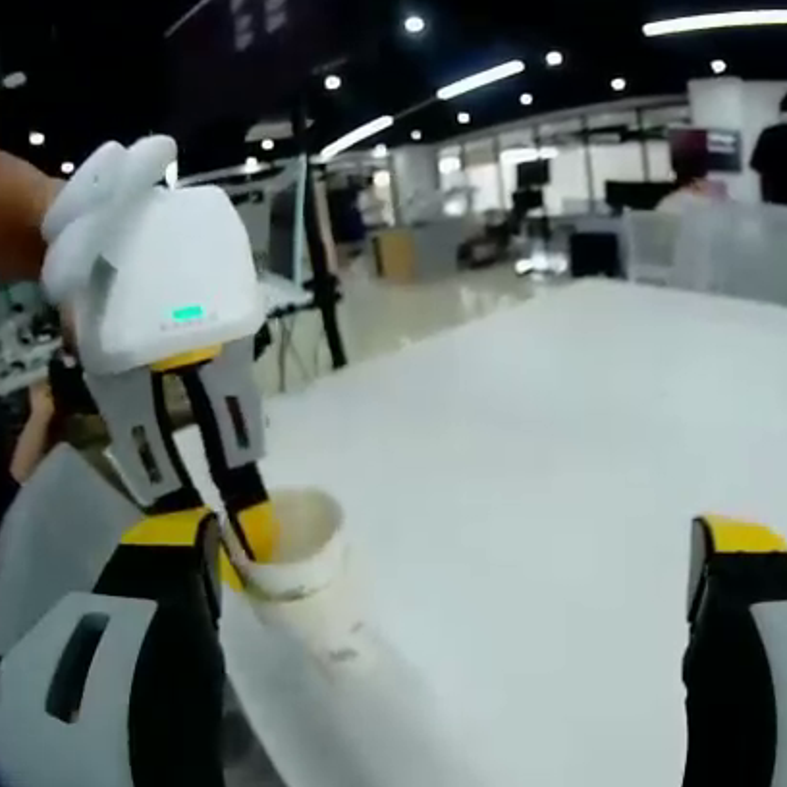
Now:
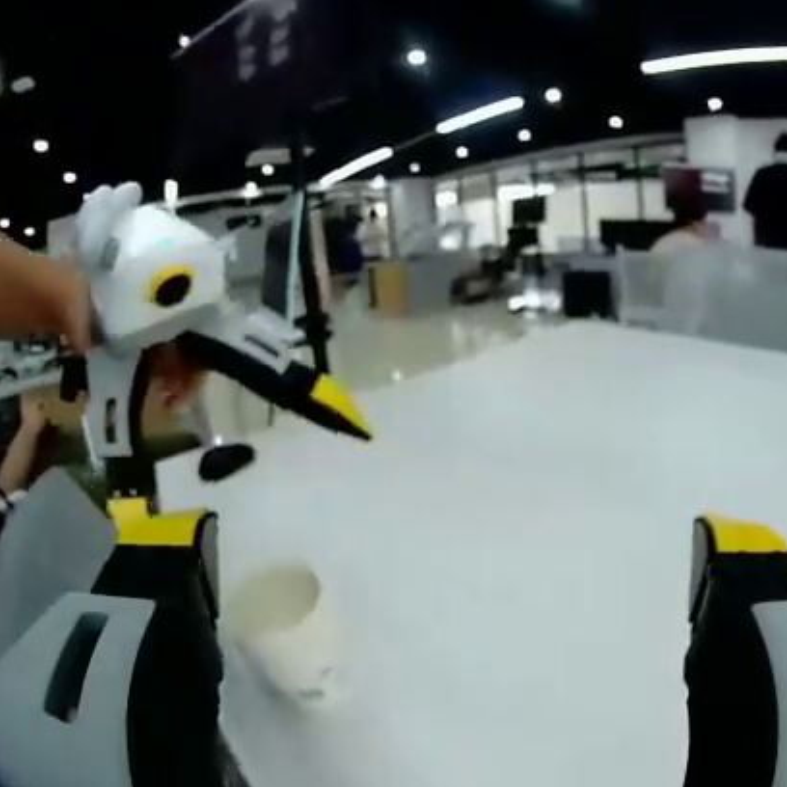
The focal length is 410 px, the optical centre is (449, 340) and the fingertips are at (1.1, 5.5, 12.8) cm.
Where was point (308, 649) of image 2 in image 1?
[336, 608]
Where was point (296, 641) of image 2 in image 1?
[322, 600]
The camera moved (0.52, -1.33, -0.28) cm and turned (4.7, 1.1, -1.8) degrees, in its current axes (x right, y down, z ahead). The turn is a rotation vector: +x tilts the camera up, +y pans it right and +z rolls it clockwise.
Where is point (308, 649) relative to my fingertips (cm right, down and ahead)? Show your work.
Match in image 1: (336, 608)
Lens distortion: too large to triangulate
Estimated depth ≈ 16.0 cm
Right of the camera ≈ -7.4 cm
Down from the camera ≈ 16.2 cm
Offset = (right, down, depth) − fingertips = (-7.4, 16.2, 16.0) − (1.1, 5.5, 12.8) = (-8.5, 10.7, 3.2) cm
If I closed now, would that point be between the fingertips? no
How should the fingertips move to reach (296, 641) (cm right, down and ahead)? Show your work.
Match in image 1: (322, 600)
Lens distortion: too large to triangulate
Estimated depth ≈ 15.8 cm
Right of the camera ≈ -7.9 cm
Down from the camera ≈ 15.5 cm
Offset = (right, down, depth) − fingertips = (-7.9, 15.5, 15.8) − (1.1, 5.5, 12.8) = (-9.0, 10.0, 3.0) cm
If I closed now, would that point be between the fingertips? no
